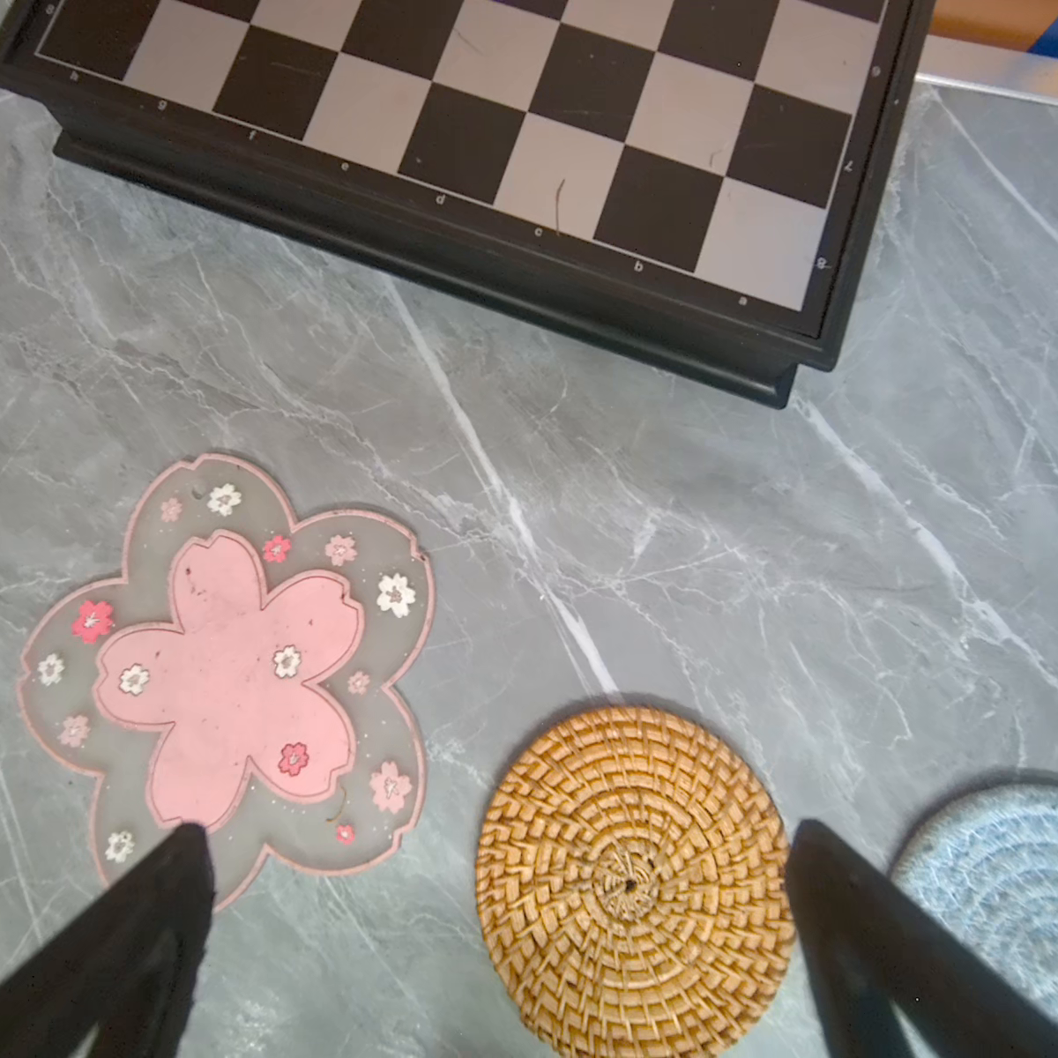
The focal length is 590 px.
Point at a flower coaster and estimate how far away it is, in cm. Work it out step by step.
Position in the image: (212, 670)
Opposite edges: (24, 669), (393, 689)
Span in pixels = sqrt((393 - 24)**2 + (689 - 669)**2) = 370 px
True span ~ 13.7 cm
Depth = focal length * true span / span in pixels = 590 * 13.7 / 370 = 21.8 cm
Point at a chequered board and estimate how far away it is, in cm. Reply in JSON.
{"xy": [647, 126], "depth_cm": 20.5}
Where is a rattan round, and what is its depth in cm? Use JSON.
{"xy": [629, 865], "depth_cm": 20.1}
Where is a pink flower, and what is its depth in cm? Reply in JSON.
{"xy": [389, 784], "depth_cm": 21.1}
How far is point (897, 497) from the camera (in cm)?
22.1
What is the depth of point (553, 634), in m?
0.22
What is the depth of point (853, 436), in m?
0.23
